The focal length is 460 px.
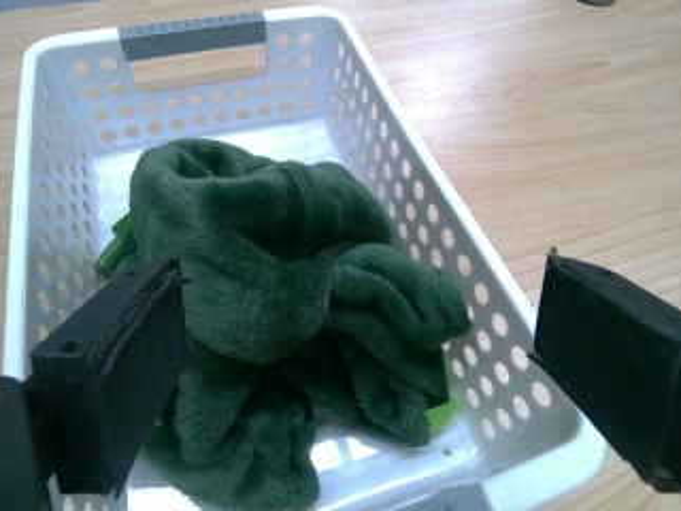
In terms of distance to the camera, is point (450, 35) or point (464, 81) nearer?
point (464, 81)

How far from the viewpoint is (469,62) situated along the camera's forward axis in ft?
1.250

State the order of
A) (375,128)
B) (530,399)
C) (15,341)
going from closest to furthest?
(15,341) < (530,399) < (375,128)

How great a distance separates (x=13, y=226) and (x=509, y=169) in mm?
283

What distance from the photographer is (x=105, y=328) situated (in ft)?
0.220

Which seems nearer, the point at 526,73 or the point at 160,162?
the point at 160,162

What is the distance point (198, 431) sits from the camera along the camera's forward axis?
0.151m

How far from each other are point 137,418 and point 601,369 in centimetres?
7.9

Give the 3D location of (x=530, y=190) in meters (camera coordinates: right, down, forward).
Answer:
(0.123, -0.042, 0.307)

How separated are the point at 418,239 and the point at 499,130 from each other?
0.522ft

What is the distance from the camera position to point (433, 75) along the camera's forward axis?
1.203 feet

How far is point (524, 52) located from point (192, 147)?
0.315m

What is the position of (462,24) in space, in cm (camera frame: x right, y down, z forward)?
(10.7, -20.4, 41.3)

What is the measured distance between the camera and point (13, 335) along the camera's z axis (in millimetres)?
143

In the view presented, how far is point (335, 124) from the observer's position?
0.303 metres

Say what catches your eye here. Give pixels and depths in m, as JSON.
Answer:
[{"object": "white perforated basket", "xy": [458, 243], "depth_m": 0.193}, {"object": "crumpled dark green fleece cloth", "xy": [288, 309], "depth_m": 0.144}]

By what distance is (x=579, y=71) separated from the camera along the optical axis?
0.388 meters

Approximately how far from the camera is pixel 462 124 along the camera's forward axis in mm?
337
